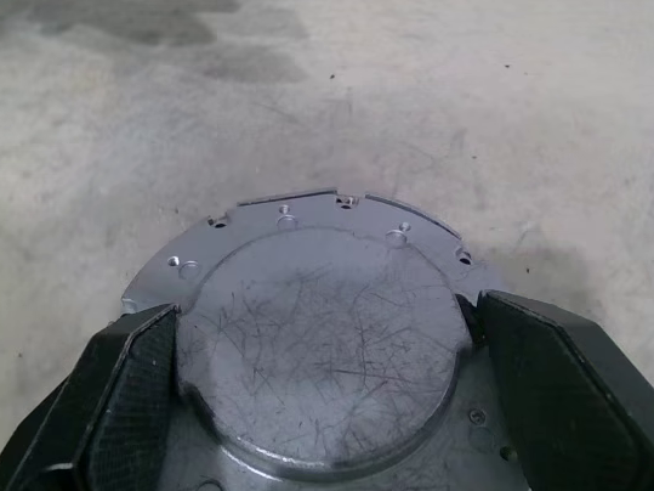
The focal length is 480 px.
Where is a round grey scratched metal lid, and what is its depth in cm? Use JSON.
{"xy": [339, 440], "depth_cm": 8.1}
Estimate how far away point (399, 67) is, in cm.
20.2
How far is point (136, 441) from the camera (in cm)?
7.3
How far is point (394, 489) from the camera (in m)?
0.08
